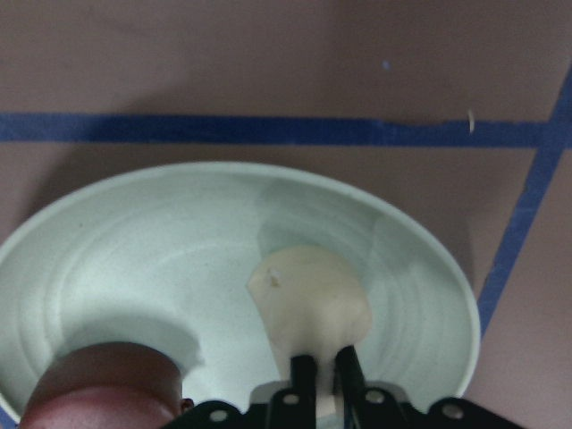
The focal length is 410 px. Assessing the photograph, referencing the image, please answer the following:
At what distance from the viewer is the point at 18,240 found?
0.13 meters

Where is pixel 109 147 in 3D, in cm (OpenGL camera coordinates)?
(-6.1, 2.2, -13.9)

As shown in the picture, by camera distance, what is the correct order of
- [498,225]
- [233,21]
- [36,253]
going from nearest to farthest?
[233,21]
[36,253]
[498,225]

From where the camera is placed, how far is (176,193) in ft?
0.47

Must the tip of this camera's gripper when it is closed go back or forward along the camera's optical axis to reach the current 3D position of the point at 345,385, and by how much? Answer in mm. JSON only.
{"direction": "back", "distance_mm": 36}

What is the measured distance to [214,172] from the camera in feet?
0.39

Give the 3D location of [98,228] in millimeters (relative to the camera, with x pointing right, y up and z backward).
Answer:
(-69, -5, -149)

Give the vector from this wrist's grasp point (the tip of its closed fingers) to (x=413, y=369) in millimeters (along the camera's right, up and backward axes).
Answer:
(46, -15, -34)

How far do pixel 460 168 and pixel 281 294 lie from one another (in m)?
0.08

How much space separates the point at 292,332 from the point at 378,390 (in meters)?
0.04

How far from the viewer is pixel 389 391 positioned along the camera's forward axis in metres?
0.12

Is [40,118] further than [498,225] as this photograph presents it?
No

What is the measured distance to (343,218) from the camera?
148 mm

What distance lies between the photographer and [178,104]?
0.13 metres

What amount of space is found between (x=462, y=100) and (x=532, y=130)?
0.096 feet

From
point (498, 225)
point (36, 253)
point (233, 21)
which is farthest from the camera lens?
point (498, 225)

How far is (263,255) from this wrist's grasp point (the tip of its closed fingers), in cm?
4.8

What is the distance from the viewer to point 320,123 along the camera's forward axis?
13.8 centimetres

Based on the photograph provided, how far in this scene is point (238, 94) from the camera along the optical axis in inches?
5.18

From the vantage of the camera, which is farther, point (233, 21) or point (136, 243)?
point (136, 243)

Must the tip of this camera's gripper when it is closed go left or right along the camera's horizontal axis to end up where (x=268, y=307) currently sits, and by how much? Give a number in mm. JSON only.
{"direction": "left", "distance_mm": 20}

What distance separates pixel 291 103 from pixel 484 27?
0.205ft

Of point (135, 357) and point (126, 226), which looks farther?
point (135, 357)

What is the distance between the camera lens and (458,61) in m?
0.13

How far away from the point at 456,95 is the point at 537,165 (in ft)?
0.15

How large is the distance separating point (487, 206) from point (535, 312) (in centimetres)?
7.2

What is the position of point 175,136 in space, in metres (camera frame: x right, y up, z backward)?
(-0.038, 0.026, -0.138)
